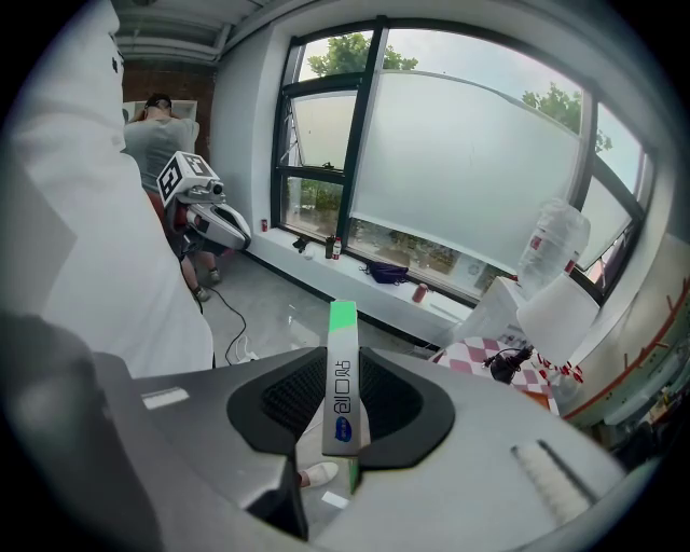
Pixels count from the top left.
Where along the depth axis is pixel x=307, y=341, counting from the camera? Tell me briefly.
I'd say 117.0 cm.
What's the difference between how far pixel x=367, y=294 is and how far pixel x=455, y=366 is from the camera? Tell me briefly.
Approximately 88.9 cm.
What depth would a depth sensor at the camera report for the small flat package at x=341, y=381? Tell me briefly.
Roughly 9.4 cm from the viewpoint.
Need the camera-distance difference: pixel x=265, y=283 minus pixel x=464, y=205. Tell me briefly.
It's 65.9 cm deeper.
